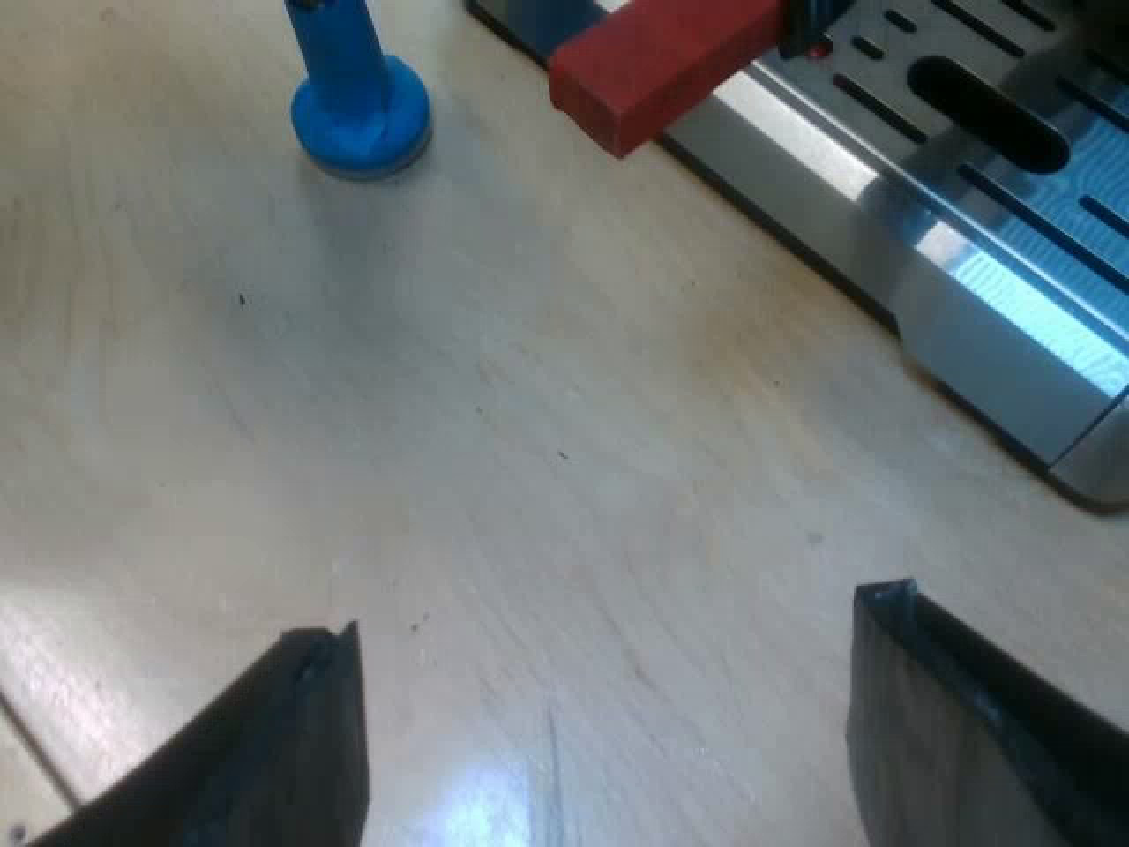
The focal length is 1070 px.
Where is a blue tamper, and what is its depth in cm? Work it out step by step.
Pixel: (358, 97)
Opposite edges: (295, 92), (422, 84)
Size in pixels = sqrt((422 - 295)^2 + (92 - 84)^2) = 127 px
True size ≈ 4.7 cm
Depth = focal length * true size / size in pixels = 1070 * 4.7 / 127 = 39.6 cm
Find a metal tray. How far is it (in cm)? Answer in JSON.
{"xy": [962, 265], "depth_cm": 31.8}
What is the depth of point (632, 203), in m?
0.397
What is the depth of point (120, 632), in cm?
34.2
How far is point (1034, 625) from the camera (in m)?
0.330
